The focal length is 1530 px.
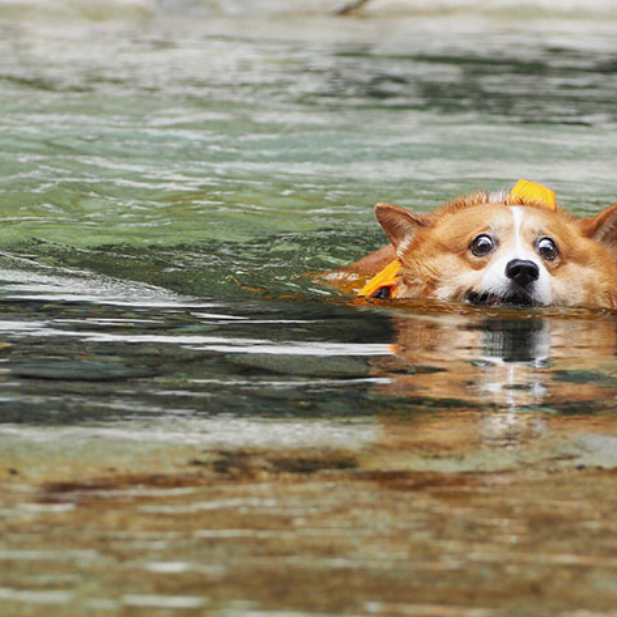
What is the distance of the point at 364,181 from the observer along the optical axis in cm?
853

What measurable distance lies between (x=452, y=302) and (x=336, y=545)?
3195mm

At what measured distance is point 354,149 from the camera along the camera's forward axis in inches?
376

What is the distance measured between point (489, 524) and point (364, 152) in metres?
7.18

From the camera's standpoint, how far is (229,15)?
2114cm

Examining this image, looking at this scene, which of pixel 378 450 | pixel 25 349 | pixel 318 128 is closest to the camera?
pixel 378 450

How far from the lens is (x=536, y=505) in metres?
2.54

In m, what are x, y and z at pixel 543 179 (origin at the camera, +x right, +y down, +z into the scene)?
(1.36, -0.75, 8.82)

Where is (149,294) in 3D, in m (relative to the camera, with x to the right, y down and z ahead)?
(-0.55, -0.05, 5.29)

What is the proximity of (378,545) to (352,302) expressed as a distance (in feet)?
9.99

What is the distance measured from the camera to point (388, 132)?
1030 cm

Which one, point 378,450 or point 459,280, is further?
point 459,280

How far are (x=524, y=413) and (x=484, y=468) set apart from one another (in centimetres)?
58

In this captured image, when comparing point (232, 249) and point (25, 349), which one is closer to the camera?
point (25, 349)

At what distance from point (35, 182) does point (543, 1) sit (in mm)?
14623

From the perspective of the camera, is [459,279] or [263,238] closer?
[459,279]

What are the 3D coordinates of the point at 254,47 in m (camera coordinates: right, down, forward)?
(-0.57, -2.73, 16.00)

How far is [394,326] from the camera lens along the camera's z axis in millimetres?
4810

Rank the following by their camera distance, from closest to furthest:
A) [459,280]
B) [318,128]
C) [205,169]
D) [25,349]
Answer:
[25,349] < [459,280] < [205,169] < [318,128]

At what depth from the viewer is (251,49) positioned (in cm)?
1582

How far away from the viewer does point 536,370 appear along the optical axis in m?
4.00

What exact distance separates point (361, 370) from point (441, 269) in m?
1.70

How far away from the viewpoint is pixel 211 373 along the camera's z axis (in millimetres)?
3803
